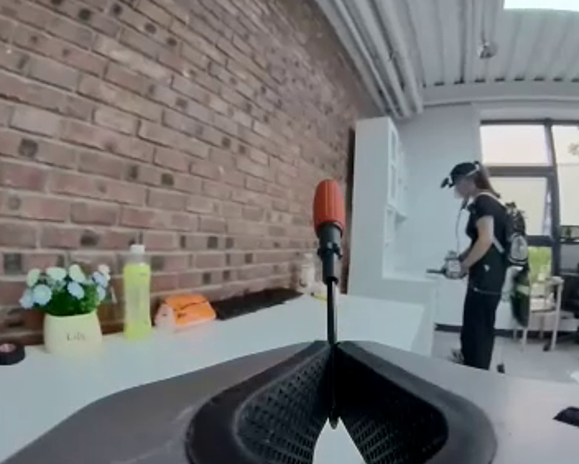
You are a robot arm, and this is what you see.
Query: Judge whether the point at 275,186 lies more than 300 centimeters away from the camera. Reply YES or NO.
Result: NO
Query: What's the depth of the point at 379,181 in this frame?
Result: 163.0 centimeters
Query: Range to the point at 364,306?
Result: 96.0 centimeters
